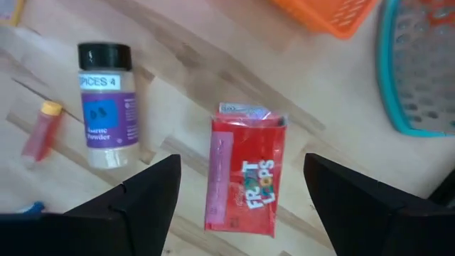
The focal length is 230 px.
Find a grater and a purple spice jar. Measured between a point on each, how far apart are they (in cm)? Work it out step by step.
Grater: at (419, 71), depth: about 19.6 cm
Purple spice jar: at (105, 107), depth: about 19.7 cm
Gap across the image: about 27.2 cm
Depth gap = 19.7 - 19.6 = 0.1 cm
Distance = sqrt(gap across the image^2 + depth gap^2) = sqrt(27.2^2 + 0.1^2) = 27.2 cm
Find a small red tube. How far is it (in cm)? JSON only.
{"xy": [39, 129], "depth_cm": 23.5}
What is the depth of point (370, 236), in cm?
6.6
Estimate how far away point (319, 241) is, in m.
0.26
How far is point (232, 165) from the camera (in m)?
0.12
